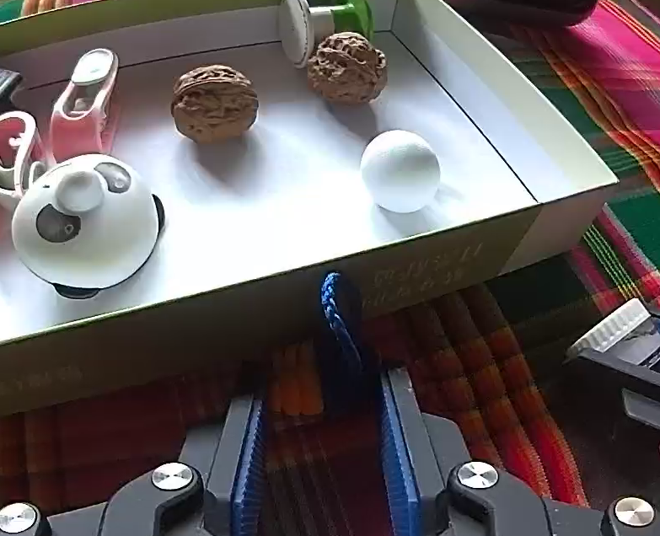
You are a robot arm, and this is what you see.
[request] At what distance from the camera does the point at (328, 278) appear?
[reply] Around 11.2 cm.
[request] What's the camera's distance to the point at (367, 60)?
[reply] Around 18.0 cm.
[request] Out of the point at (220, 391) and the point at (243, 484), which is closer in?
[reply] The point at (243, 484).
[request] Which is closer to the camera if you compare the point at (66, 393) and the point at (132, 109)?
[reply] The point at (66, 393).
